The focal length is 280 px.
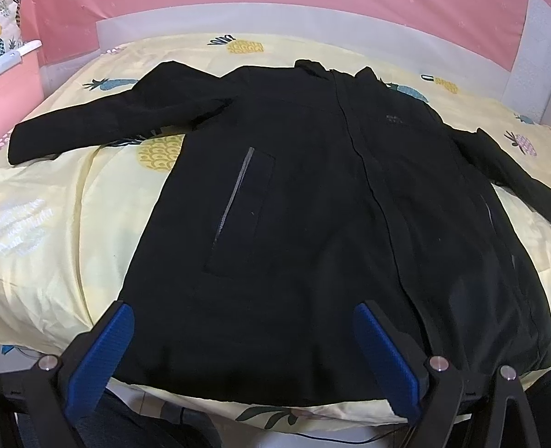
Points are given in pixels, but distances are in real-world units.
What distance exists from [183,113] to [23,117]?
0.602 m

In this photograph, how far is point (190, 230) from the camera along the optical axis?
260mm

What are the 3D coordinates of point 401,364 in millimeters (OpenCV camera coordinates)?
(39, 42, 72)

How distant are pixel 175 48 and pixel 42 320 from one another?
34.23 inches

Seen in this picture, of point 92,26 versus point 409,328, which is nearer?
point 409,328

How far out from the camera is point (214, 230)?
26.3 centimetres

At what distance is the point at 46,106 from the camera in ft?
1.588

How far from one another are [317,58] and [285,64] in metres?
0.135

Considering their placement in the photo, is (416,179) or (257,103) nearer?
(416,179)

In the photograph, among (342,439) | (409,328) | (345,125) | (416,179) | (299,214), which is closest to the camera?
(409,328)

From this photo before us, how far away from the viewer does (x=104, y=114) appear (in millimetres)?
403

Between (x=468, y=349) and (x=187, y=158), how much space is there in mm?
362

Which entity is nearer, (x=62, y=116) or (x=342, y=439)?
(x=62, y=116)

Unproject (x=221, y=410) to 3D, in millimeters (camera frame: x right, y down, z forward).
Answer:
(-50, 190, 238)

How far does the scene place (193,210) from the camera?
0.910 ft

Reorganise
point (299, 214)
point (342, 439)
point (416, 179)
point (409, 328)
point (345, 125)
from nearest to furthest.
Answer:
point (409, 328), point (299, 214), point (416, 179), point (345, 125), point (342, 439)

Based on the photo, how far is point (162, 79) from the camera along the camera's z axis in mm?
432

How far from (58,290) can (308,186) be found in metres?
0.289

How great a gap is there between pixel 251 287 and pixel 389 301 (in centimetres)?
11.5

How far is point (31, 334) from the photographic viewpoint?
21.6 cm

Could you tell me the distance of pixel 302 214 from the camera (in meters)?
0.288

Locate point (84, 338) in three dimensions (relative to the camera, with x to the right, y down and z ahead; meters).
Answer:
(-0.062, 0.039, 0.072)

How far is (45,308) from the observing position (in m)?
0.202
